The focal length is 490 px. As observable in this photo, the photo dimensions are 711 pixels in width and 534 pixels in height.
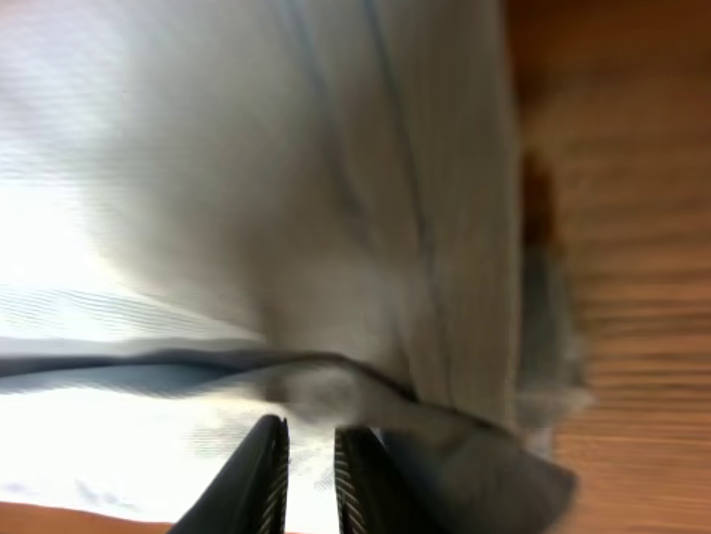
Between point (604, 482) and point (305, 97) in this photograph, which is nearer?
point (305, 97)

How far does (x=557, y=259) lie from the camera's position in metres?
0.074

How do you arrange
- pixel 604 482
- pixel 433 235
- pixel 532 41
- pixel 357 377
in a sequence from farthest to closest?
pixel 604 482, pixel 357 377, pixel 433 235, pixel 532 41

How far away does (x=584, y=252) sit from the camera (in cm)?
7.2

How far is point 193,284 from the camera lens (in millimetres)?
87

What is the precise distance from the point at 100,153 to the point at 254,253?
0.028 metres

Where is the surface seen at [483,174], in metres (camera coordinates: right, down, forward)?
(0.016, -0.012, 0.065)

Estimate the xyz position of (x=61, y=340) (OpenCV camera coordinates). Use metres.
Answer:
(-0.066, 0.017, 0.103)

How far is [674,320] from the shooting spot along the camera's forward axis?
80 mm

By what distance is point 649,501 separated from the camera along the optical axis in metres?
0.128

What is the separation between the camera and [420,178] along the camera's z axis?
0.217 ft

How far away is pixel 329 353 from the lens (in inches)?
3.76

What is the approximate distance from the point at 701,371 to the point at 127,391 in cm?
11.4

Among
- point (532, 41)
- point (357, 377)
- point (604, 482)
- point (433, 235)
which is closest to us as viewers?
point (532, 41)

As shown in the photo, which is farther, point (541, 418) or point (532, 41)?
point (541, 418)

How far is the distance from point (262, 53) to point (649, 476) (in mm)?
124

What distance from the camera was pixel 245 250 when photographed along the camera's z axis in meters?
0.080

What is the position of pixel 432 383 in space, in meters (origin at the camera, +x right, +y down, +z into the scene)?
(0.015, 0.023, 0.098)

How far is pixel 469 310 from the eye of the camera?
0.272ft

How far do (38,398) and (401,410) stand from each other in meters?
0.091

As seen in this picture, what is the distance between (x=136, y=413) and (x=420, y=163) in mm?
94

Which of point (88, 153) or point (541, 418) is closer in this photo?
point (88, 153)

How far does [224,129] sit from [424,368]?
0.190 ft
